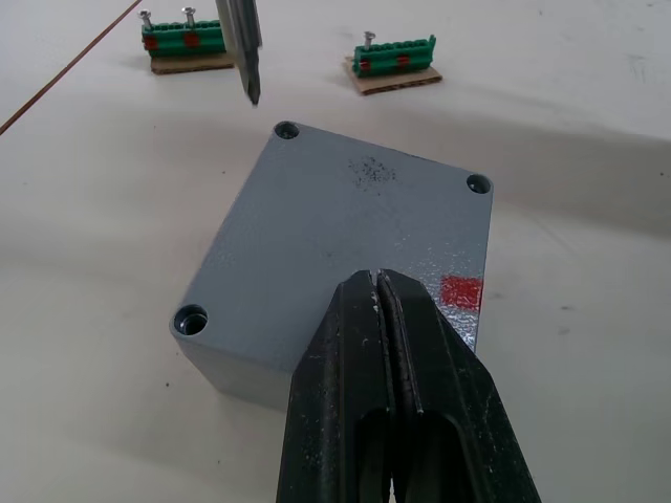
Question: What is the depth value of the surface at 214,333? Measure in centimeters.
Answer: The camera is 9.4 cm from the surface at 214,333.

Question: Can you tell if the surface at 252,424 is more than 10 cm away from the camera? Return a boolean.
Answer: True

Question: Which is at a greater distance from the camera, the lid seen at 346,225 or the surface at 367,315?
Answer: I think the lid seen at 346,225.

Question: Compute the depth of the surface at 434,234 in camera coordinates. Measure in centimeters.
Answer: It's 11.5 cm away.

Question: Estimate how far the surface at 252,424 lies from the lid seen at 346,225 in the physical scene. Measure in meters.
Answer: Looks like 0.073 m.

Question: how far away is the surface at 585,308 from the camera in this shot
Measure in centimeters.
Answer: 16.7 cm.

